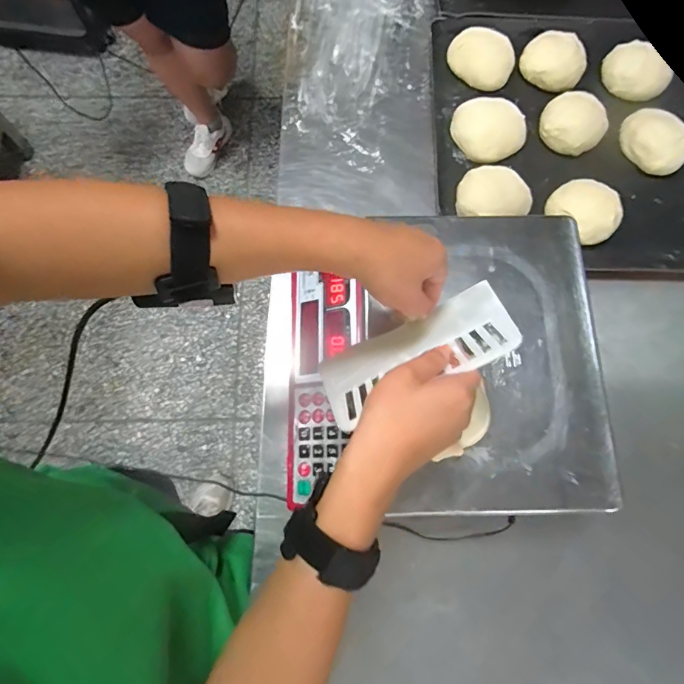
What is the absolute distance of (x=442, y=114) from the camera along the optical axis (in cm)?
62.3

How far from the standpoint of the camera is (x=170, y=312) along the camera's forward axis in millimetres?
1341

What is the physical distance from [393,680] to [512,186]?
0.58m

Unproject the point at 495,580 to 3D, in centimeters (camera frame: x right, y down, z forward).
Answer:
(16.0, 24.8, 45.6)

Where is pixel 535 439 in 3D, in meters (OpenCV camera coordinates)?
(0.178, 0.090, 0.404)

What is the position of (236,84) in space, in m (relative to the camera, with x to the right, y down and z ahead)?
(-0.386, -0.944, 1.607)

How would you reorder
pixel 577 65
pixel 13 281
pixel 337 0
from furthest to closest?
pixel 337 0
pixel 577 65
pixel 13 281

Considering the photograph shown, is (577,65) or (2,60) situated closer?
(577,65)

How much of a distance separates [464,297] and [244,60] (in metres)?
1.64

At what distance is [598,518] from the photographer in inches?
18.74

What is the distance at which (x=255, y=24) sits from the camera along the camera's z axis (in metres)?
1.65

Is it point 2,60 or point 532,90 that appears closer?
point 532,90

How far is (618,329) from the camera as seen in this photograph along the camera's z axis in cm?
55.0

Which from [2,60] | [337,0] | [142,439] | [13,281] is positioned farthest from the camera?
[2,60]

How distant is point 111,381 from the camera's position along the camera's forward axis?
1294 mm

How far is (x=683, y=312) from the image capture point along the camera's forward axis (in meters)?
0.55

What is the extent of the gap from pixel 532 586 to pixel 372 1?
2.725 ft

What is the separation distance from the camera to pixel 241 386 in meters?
1.31

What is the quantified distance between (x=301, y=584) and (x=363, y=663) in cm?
26.5

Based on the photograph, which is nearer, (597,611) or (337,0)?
(597,611)

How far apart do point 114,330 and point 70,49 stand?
104.1 cm

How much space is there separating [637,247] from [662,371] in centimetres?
16.3

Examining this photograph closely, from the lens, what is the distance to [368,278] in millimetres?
296
